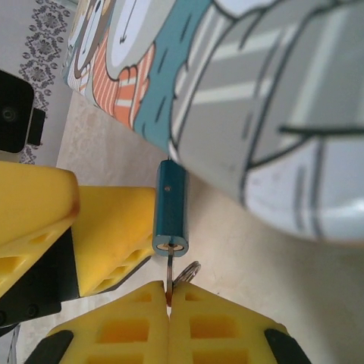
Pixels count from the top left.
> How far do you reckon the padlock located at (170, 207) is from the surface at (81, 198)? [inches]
2.6
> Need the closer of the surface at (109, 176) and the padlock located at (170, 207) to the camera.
padlock located at (170, 207)
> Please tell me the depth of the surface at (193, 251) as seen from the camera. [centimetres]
14.8
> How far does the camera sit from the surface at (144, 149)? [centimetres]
22.6
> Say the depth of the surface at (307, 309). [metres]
0.094
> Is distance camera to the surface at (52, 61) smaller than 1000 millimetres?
Yep.
